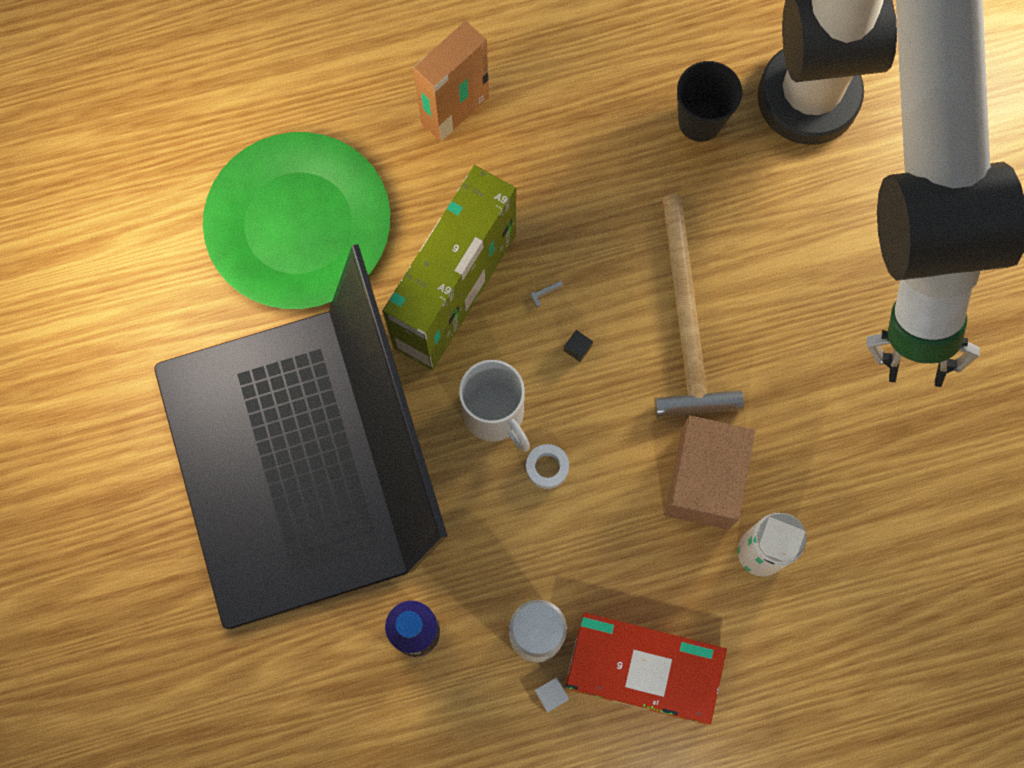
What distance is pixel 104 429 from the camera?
184.1 centimetres

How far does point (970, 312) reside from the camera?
6.165 feet

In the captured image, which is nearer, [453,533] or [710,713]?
[710,713]

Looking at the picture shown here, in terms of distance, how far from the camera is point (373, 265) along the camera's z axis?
6.151 ft

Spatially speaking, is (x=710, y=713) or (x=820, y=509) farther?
(x=820, y=509)

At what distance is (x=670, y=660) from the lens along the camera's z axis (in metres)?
1.711

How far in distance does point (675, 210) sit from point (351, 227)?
42.6cm

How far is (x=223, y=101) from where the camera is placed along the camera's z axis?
1.948m

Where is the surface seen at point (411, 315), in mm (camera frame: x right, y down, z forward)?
(-118, -81, 1696)

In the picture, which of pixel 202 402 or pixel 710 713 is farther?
pixel 202 402

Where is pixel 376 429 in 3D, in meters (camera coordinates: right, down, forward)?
(-0.165, 0.056, 1.761)

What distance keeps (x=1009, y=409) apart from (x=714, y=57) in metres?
0.610

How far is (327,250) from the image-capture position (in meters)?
1.894

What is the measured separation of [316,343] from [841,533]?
0.708 m

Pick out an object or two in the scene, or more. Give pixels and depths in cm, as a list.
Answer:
- box (452, 80): 180.0 cm

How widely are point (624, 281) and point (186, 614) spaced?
2.294 ft

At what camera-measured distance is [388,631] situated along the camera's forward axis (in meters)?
1.689

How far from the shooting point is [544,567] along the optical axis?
5.905ft
